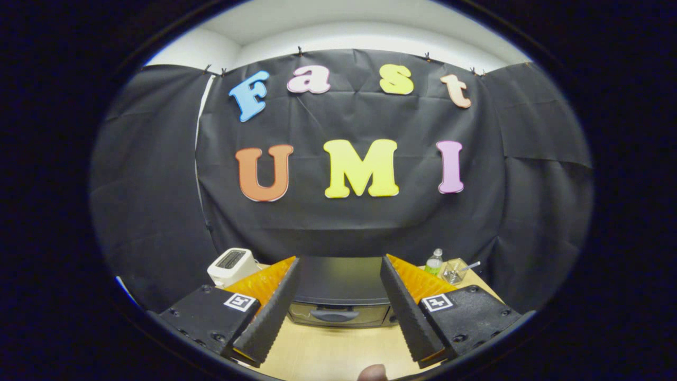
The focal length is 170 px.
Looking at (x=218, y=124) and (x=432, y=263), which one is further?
(x=218, y=124)

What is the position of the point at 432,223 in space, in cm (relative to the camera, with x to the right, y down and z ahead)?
(46.5, 18.0, 78.5)

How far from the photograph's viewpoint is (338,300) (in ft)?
1.083

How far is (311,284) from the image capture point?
39.0 cm

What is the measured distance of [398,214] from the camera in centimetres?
77.9

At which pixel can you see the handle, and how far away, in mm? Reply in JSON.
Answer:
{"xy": [334, 315], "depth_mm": 293}

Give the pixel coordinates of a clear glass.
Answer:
(455, 271)

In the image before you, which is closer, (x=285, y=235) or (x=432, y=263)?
(x=432, y=263)

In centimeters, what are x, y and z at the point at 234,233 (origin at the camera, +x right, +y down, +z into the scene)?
(-60.9, 25.9, 78.5)

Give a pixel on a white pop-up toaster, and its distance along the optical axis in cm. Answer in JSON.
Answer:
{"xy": [231, 264], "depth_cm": 48.0}

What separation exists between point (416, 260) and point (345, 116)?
938 millimetres

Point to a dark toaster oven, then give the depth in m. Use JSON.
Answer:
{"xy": [339, 288], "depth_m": 0.377}

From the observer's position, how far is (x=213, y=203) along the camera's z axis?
29.51 inches

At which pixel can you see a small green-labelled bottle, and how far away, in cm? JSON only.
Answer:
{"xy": [433, 262], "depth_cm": 49.8}

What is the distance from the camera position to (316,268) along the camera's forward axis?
47.4 centimetres

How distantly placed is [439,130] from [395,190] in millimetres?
452

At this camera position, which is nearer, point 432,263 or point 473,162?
point 432,263

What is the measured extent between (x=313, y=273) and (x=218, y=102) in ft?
3.866

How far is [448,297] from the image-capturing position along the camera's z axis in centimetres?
6.2

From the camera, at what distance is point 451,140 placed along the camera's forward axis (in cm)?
73.2

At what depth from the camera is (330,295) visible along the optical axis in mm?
350

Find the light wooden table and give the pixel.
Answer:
(339, 349)

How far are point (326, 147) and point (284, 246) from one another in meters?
0.596
